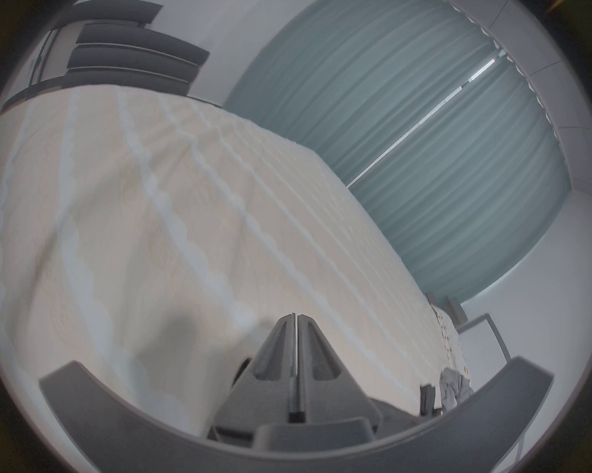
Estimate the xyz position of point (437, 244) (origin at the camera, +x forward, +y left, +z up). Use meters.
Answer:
(1.081, -1.219, -0.067)

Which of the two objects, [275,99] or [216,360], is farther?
[275,99]

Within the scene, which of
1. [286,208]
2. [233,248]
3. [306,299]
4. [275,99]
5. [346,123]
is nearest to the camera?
[233,248]

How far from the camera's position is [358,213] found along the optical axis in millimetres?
686

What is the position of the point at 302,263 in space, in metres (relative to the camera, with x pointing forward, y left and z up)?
(0.185, -0.009, -0.032)

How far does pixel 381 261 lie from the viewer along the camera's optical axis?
1.568 ft

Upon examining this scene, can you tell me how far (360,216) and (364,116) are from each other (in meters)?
0.940

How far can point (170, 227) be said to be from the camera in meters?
0.099

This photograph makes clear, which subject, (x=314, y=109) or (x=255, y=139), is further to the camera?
(x=314, y=109)

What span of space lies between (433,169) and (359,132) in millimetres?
657

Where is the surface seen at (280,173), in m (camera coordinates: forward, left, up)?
(0.310, 0.029, 0.128)

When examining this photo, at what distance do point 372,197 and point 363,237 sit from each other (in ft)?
2.945

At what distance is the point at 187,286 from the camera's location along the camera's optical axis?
8.7 cm

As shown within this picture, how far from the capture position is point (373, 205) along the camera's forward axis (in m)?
1.221

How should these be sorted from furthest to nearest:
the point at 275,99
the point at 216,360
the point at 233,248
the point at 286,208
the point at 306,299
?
the point at 275,99 > the point at 286,208 > the point at 306,299 > the point at 233,248 > the point at 216,360

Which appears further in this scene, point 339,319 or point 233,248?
point 339,319

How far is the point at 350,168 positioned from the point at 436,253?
3.494ft

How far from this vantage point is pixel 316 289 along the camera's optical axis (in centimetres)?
17.5

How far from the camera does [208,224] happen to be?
0.125m

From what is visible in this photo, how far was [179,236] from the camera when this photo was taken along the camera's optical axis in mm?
101

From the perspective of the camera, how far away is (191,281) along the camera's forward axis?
0.297 ft

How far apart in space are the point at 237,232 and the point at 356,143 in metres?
1.326

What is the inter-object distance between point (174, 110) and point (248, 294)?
30.5 centimetres
